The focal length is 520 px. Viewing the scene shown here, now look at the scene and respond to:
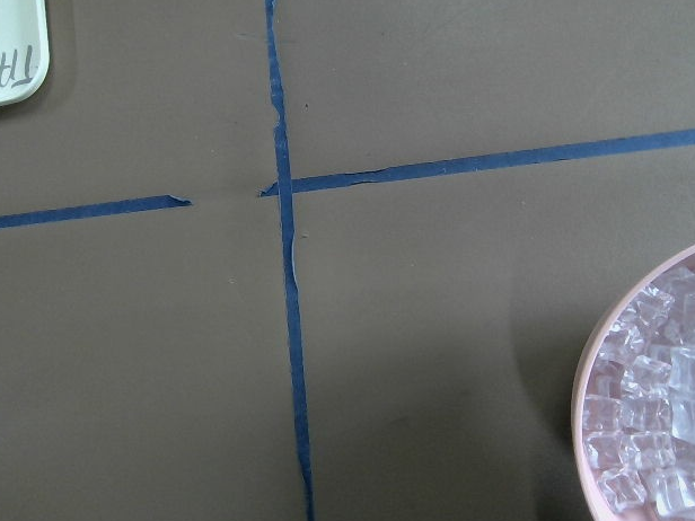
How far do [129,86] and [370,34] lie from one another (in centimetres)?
19.1

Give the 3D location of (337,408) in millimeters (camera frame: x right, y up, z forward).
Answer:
(-7, -104, 367)

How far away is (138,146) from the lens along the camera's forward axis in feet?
1.31

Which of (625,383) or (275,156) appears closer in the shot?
(625,383)

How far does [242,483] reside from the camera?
1.239 ft

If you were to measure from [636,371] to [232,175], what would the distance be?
29.1 cm

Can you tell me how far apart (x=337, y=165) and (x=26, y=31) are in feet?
0.93

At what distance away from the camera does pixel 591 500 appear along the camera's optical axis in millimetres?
244

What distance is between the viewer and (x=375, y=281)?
14.39 inches

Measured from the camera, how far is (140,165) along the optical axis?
40.0 cm

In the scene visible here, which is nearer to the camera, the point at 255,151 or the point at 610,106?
the point at 610,106

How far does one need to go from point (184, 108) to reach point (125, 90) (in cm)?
5.2

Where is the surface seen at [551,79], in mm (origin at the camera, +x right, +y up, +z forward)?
(137, 122, 349)

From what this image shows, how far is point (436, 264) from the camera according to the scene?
359 mm

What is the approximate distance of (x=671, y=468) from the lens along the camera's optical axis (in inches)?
11.16

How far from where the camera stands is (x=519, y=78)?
353 mm

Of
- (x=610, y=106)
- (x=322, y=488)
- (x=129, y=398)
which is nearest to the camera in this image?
(x=610, y=106)

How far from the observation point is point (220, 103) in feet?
1.28

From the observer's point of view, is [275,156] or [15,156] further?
[15,156]

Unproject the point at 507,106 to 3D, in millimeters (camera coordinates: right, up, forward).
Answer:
(108, 105, 354)

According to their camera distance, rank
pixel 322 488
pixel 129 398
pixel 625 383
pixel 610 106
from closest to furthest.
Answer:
pixel 625 383 < pixel 610 106 < pixel 322 488 < pixel 129 398

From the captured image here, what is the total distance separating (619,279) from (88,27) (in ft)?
1.43

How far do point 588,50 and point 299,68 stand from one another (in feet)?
0.65
